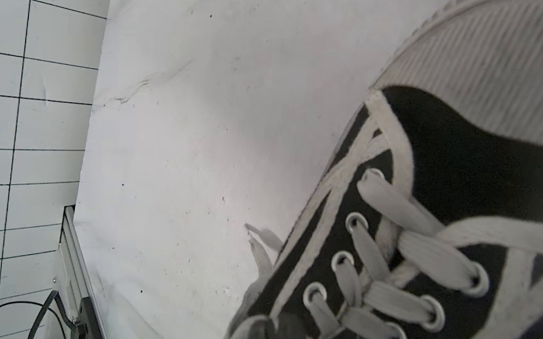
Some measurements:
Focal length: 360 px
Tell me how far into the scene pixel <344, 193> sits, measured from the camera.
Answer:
approx. 12.9 cm
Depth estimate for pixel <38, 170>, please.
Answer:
approx. 62.3 cm
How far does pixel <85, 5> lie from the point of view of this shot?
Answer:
approx. 54.6 cm
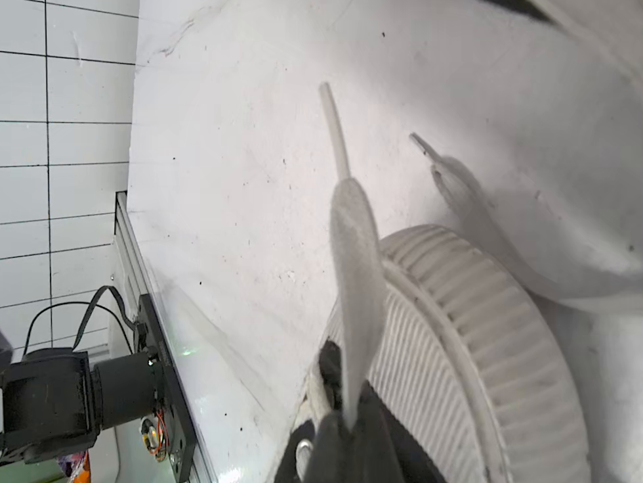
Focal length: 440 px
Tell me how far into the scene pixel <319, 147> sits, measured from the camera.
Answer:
approx. 22.6 cm
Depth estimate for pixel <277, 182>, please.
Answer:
approx. 26.9 cm
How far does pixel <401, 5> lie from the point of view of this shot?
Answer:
approx. 16.8 cm
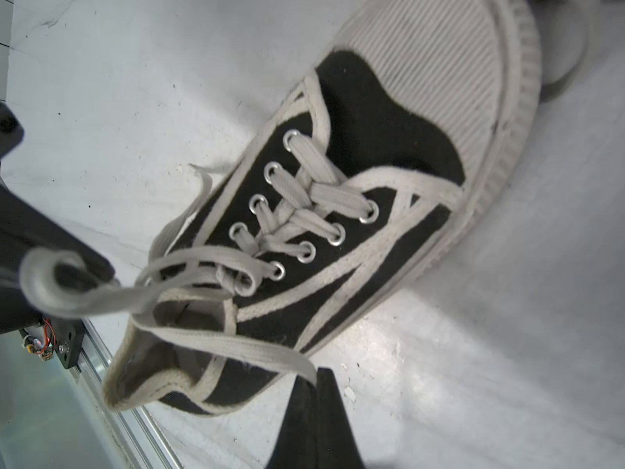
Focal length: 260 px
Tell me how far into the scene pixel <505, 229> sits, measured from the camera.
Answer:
approx. 11.5 cm
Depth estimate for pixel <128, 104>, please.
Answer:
approx. 25.0 cm
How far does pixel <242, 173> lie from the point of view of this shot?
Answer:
approx. 11.5 cm
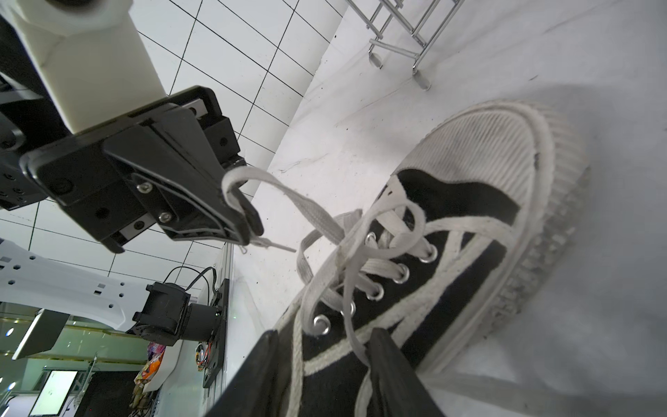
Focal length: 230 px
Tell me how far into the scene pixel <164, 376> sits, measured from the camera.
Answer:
approx. 71.1 cm
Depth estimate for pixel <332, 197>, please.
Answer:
approx. 29.2 cm
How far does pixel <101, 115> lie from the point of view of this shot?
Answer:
approx. 12.3 cm
